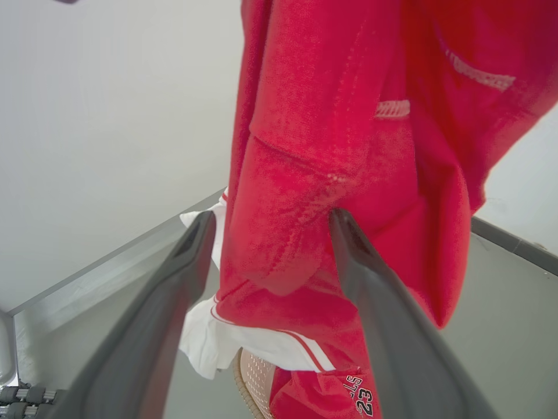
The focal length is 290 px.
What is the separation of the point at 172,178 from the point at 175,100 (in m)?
0.20

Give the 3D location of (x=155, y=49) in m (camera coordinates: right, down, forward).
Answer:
(-0.257, -0.334, 0.576)

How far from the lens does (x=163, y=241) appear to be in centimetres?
81.4

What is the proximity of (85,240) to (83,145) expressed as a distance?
0.818ft

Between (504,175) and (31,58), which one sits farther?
(504,175)

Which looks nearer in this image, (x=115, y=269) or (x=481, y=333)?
(x=481, y=333)

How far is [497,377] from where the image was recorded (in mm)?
542

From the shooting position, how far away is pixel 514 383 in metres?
0.53

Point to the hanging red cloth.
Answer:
(304,233)

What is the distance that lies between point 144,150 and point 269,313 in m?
0.65

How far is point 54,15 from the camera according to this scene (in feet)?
1.47

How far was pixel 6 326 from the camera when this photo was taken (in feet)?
2.09

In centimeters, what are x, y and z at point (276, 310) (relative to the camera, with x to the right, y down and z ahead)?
(-0.1, 4.7, 13.5)

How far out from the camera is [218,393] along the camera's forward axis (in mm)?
513

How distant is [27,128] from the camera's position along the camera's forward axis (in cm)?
50.2

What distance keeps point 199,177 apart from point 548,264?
839mm

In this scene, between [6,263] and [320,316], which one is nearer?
[320,316]

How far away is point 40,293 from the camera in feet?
2.22
